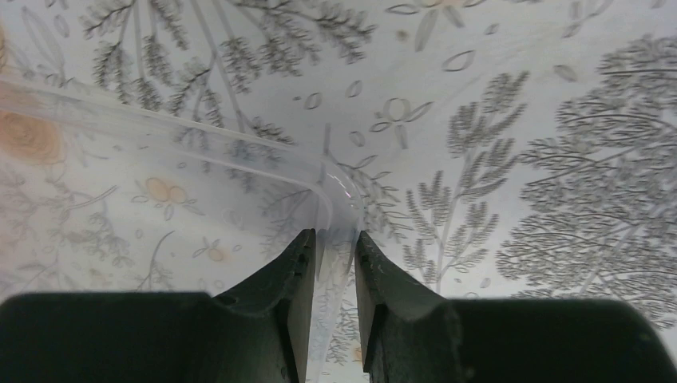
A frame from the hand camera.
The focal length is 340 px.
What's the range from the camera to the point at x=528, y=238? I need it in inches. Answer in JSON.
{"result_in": 5.4}

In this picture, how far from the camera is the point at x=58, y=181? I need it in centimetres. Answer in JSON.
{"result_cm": 16.5}

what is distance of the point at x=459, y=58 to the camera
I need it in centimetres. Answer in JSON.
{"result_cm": 10.6}

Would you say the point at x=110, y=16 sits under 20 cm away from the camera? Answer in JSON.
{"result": true}

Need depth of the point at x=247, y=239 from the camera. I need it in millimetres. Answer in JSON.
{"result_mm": 165}

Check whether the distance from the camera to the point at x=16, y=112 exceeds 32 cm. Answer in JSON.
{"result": false}

